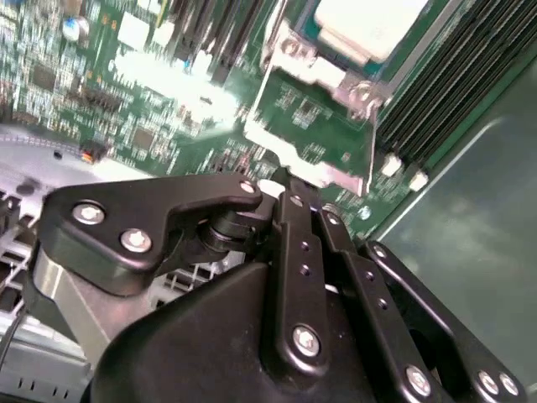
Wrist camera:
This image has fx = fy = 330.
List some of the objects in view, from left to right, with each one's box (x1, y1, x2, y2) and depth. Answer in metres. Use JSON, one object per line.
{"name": "green circuit board", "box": [0, 0, 448, 237], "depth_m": 0.179}
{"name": "silver metal chassis", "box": [0, 142, 179, 403], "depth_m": 0.179}
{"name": "black memory slot", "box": [175, 0, 216, 60], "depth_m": 0.154}
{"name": "black memory slot", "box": [201, 0, 240, 55], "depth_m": 0.162}
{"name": "black memory slot", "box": [211, 0, 263, 84], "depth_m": 0.166}
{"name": "white processor cover", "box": [315, 0, 428, 65], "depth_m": 0.156}
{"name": "silver metal chassis", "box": [373, 60, 537, 401], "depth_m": 0.188}
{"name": "black memory slot", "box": [378, 0, 494, 144], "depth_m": 0.179}
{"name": "black memory slot", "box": [398, 3, 522, 154], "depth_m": 0.170}
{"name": "black memory slot", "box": [403, 3, 535, 160], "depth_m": 0.173}
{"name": "black memory slot", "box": [420, 22, 537, 162], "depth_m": 0.169}

